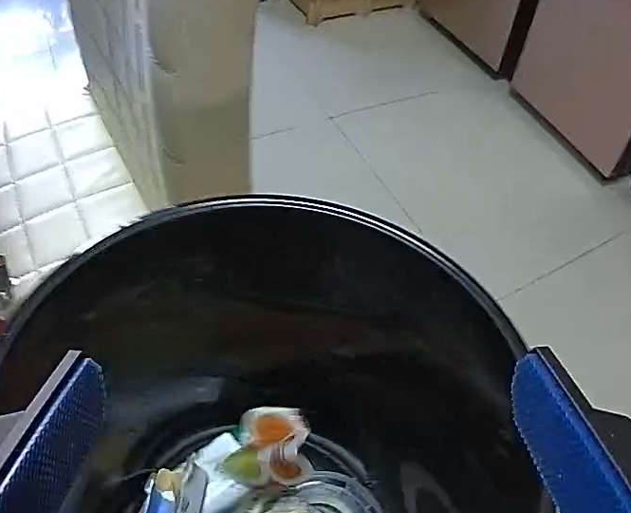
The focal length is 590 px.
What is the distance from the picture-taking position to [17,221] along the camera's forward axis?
0.53 meters

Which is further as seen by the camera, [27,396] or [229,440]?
[229,440]

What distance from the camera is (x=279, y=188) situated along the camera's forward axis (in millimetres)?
1182

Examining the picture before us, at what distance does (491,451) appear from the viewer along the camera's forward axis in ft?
0.76

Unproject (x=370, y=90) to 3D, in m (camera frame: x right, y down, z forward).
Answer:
(0.138, -0.411, 1.417)

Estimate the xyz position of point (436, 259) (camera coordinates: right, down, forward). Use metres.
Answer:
(0.051, 0.002, 0.241)

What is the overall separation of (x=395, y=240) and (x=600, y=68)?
116.8 centimetres

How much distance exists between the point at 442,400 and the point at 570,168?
3.977 ft

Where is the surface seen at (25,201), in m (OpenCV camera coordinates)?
(-0.296, -0.052, 0.546)

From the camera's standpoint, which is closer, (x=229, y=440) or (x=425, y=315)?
(x=425, y=315)

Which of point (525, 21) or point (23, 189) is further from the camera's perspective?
point (525, 21)

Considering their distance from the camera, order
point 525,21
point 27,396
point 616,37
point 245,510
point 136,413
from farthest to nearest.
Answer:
point 525,21 → point 616,37 → point 245,510 → point 136,413 → point 27,396

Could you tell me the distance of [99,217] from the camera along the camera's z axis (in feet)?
1.78

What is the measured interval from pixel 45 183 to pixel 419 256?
0.46 meters

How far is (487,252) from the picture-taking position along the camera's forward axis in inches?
44.50

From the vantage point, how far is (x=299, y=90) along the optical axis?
1393 millimetres

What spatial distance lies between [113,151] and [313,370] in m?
0.38

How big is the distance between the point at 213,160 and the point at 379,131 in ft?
3.38

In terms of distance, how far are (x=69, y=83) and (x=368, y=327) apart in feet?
4.52

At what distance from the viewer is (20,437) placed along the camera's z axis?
0.263 feet

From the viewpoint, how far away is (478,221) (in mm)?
1180

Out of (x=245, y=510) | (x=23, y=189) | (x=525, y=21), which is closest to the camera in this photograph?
(x=245, y=510)

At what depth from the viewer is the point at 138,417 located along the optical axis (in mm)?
340
